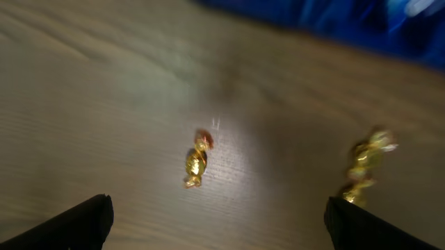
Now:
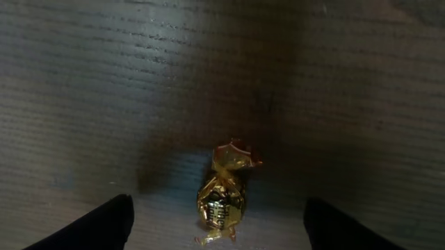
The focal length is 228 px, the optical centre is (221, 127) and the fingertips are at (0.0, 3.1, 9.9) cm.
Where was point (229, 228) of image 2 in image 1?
[200, 175]
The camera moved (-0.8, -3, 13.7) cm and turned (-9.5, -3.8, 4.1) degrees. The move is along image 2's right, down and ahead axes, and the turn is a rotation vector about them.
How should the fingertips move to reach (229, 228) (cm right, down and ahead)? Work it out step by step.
Match in image 1: (200, 175)
Lens distortion: small
Without the rotation = (200, 175) rotated by (9.5, 3.8, -4.1) degrees = (218, 137)
Parallax in y = 137 - 228 = -91 px
Pixels from centre = 137 - 127 = 10 px
Depth = (focal length * move down - pixels from centre * move ahead) / parallax = (228 * (-3) - 10 * 13.7) / (-91) = (-684 - 137) / (-91) = -821 / (-91) = 9.0 cm
Right of the camera = (x - centre x) * depth / focal length = (229 - 221) * 9.0 / 228 = 0.3 cm
Down from the camera = (y - centre y) * depth / focal length = (228 - 127) * 9.0 / 228 = 4.0 cm
Offset = (right, down, depth) - fingertips = (0.3, 4.0, 9.0) - (0.0, 3.1, 9.9) = (0.3, 0.9, -0.9) cm
If I closed now, would that point be between the fingertips? yes
